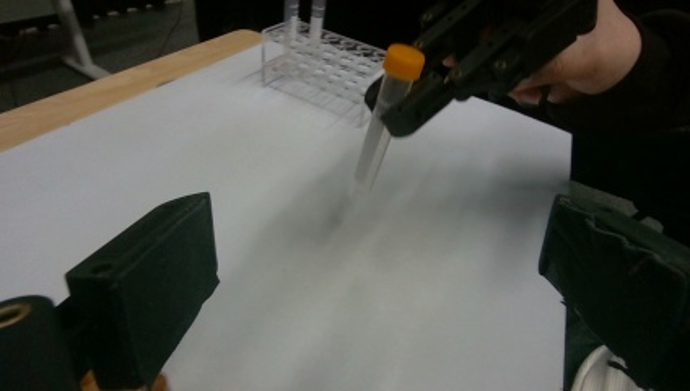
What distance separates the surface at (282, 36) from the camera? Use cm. I'd say 45.4 centimeters.
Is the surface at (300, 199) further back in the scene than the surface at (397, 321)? yes
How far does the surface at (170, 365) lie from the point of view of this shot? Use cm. That's 21.7 centimeters.
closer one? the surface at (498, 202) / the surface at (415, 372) I'd say the surface at (415, 372).
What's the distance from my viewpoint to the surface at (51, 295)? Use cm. About 23.6 centimeters.
